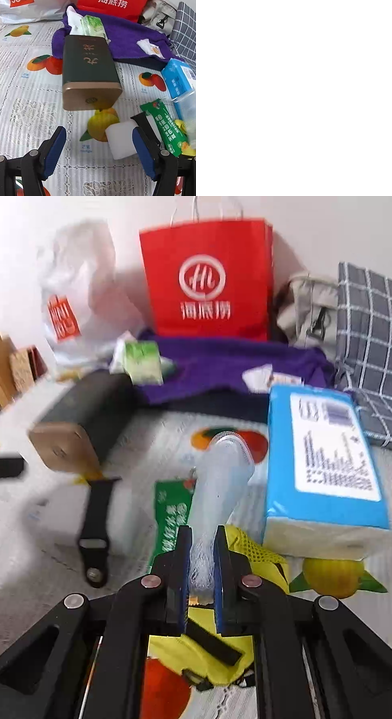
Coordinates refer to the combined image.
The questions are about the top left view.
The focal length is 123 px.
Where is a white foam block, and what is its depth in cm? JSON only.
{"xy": [121, 141], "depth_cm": 15.4}
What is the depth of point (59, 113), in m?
0.185
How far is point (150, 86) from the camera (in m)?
0.267
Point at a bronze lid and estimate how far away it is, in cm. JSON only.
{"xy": [91, 96], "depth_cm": 16.3}
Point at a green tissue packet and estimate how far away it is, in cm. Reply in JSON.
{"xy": [93, 25], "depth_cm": 24.5}
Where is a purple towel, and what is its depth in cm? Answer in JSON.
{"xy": [127, 38], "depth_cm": 34.6}
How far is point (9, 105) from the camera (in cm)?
16.6
